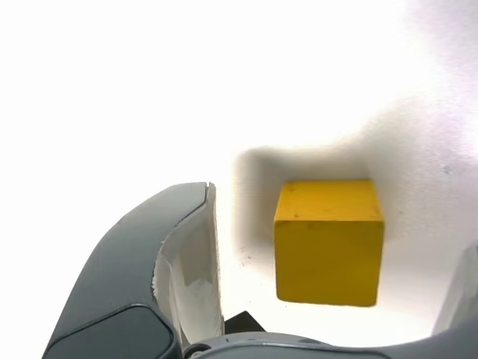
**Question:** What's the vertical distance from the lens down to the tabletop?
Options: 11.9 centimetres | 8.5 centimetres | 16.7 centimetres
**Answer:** 16.7 centimetres

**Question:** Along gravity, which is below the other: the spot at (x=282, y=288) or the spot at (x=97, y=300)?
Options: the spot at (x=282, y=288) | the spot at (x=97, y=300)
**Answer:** the spot at (x=282, y=288)

